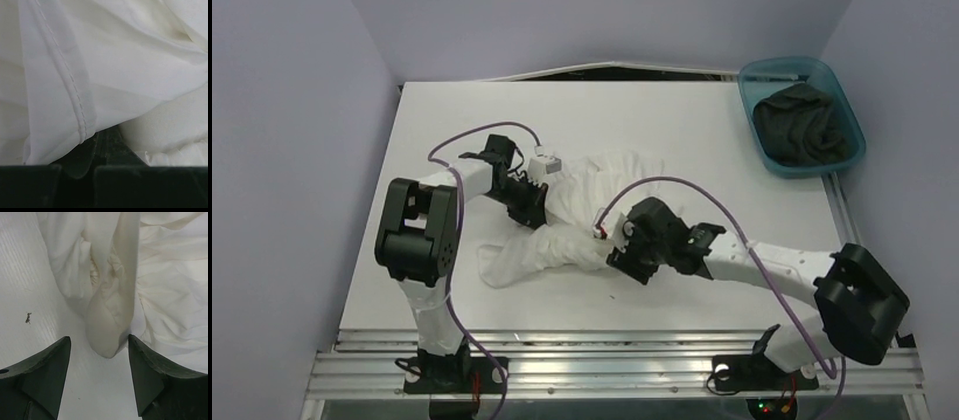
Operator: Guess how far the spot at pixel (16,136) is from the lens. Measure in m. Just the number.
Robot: 0.132
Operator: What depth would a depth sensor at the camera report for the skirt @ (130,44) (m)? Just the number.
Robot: 0.129
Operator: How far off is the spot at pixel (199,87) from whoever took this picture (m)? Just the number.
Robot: 0.151
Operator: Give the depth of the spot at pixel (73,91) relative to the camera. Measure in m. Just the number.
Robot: 0.109
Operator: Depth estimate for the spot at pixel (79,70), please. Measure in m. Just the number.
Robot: 0.111
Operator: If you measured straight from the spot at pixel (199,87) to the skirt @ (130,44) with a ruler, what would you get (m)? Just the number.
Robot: 0.059
